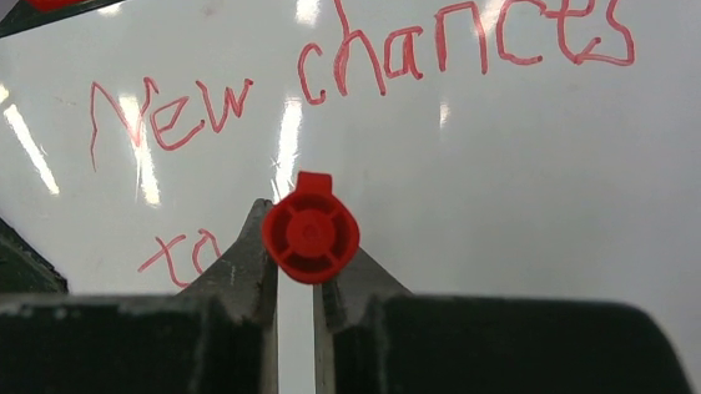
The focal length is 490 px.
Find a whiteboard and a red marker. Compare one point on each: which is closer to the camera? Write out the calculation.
Whiteboard: pixel (514, 155), depth ≈ 20.1 cm
Red marker: pixel (311, 232), depth ≈ 7.9 cm
Compare the depths: 7.9 < 20.1
Answer: red marker
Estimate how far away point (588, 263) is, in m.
0.201
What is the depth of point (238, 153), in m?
0.224
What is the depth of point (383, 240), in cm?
21.7
